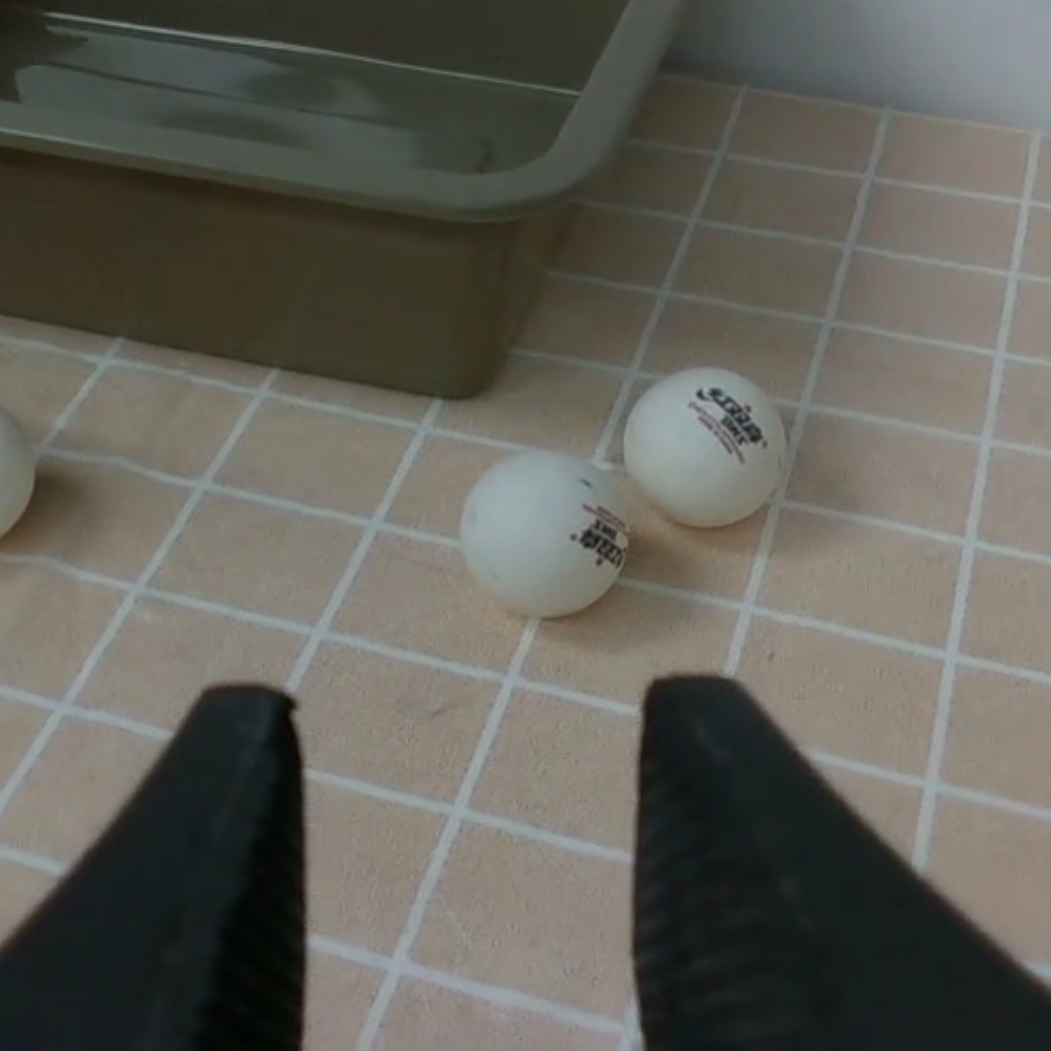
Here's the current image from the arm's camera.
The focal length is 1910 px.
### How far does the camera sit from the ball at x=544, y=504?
44.4 cm

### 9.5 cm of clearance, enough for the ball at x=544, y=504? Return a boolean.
true

